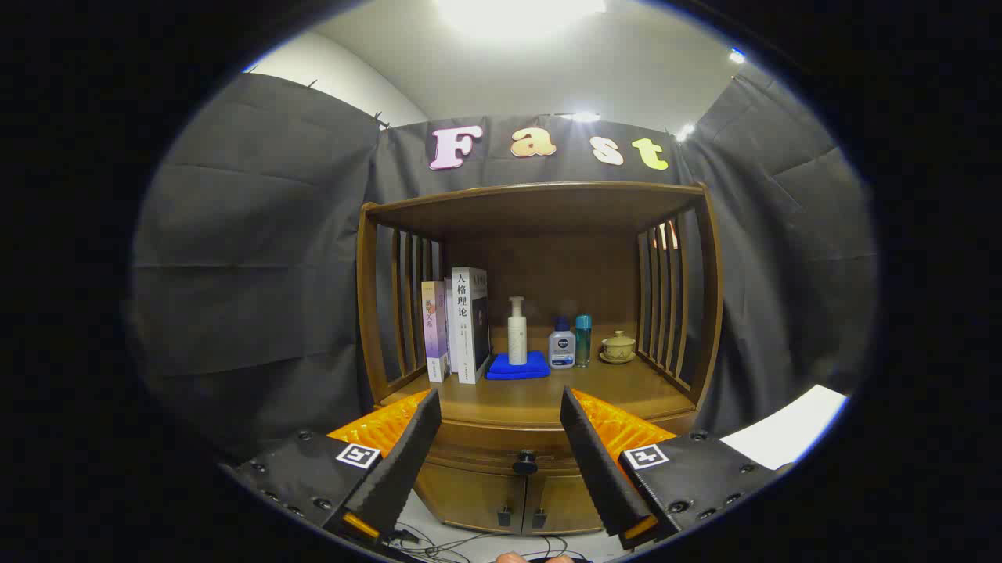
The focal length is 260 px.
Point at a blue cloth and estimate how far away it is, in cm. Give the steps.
Location: (502, 370)
Opposite edges: (490, 368), (546, 363)
Size in pixels = √((546 − 490)² + (368 − 363)²) = 56 px
Actual size ≈ 12.1 cm
Depth = focal length × actual size / size in pixels = 260 × 12.1 / 56 = 56.2 cm
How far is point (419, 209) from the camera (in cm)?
38.6
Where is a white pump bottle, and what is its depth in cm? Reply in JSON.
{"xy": [517, 321], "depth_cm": 57.3}
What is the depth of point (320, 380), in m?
0.682
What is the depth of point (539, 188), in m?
0.330
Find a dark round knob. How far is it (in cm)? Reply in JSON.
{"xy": [527, 454], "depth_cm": 30.8}
